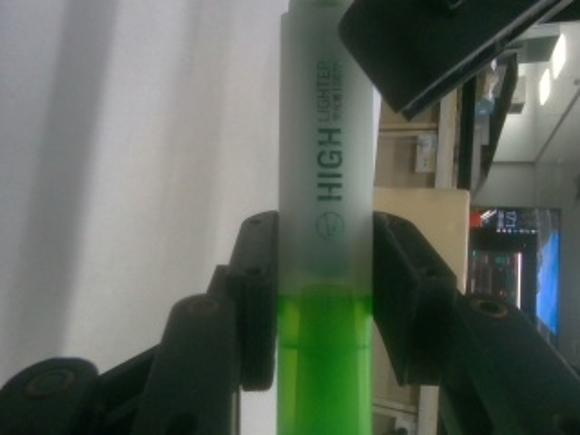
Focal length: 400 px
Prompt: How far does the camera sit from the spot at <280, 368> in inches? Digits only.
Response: 3.2

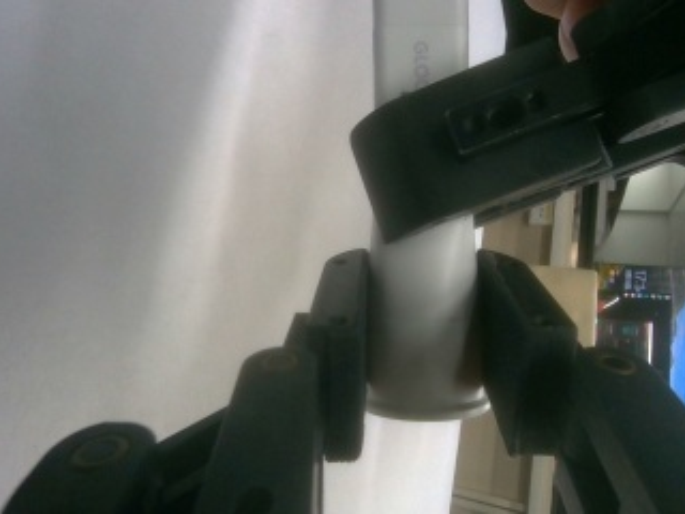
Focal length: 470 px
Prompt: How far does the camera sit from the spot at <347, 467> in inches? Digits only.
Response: 9.3

